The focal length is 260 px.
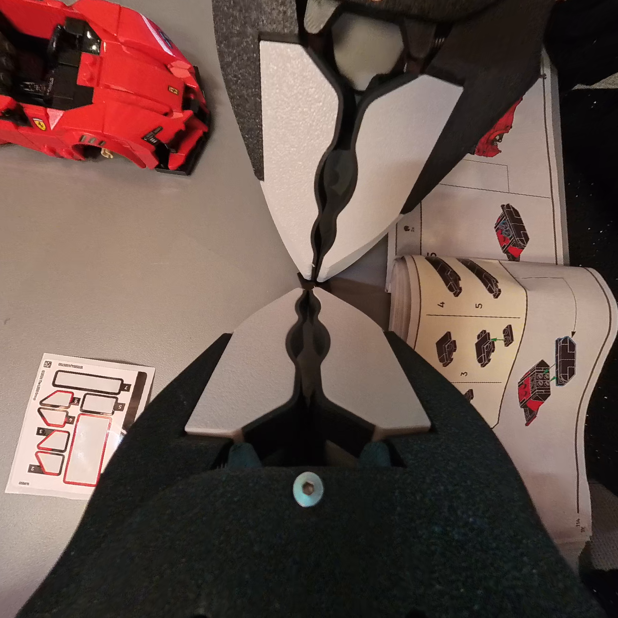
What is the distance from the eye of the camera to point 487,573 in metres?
0.040

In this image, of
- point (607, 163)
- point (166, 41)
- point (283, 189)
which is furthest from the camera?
point (607, 163)

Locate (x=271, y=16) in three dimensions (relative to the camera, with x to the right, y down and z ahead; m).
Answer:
(-0.011, -0.083, 0.073)

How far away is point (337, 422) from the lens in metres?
0.070

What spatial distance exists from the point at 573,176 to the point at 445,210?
10.7 centimetres

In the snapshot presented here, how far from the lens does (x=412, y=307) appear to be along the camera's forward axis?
5.19 inches

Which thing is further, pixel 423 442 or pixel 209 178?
pixel 209 178

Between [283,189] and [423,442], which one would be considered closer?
[423,442]

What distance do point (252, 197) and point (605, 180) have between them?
250 mm

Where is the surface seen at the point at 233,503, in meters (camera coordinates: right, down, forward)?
(-0.014, 0.036, 0.048)

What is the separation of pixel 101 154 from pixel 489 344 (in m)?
0.236

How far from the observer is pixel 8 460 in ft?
0.407

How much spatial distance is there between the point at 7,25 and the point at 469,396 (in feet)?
0.997

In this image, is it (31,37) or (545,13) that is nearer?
(545,13)

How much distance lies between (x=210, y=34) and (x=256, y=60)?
0.124 meters

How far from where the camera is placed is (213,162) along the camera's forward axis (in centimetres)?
15.1

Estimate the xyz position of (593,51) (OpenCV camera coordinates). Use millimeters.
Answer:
(193, -175, 176)

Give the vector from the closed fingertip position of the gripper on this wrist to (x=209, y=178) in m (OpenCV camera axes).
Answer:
(-0.057, -0.067, 0.006)

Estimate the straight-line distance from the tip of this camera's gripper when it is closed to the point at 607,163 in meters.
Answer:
0.238

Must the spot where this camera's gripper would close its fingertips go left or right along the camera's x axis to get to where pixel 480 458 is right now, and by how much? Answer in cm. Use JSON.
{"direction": "right", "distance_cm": 3.9}

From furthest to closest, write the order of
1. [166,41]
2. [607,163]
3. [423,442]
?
[607,163]
[166,41]
[423,442]

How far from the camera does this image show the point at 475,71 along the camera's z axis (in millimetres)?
74

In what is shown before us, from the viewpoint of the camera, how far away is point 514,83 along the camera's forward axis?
0.074 meters

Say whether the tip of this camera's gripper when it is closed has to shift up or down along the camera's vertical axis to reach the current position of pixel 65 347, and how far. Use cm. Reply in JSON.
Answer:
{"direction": "down", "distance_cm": 2.8}

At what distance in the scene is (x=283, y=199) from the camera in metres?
0.109

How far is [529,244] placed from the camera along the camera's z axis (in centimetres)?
17.6
